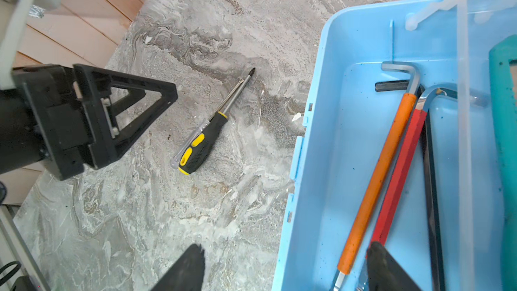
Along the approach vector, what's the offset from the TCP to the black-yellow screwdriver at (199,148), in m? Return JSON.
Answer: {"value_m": 0.185}
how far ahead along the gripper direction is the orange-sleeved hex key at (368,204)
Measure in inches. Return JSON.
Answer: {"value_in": 3.5}
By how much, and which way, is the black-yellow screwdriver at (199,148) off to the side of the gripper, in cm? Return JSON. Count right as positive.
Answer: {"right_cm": -9.6}
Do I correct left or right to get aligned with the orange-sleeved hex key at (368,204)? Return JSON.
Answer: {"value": "right"}
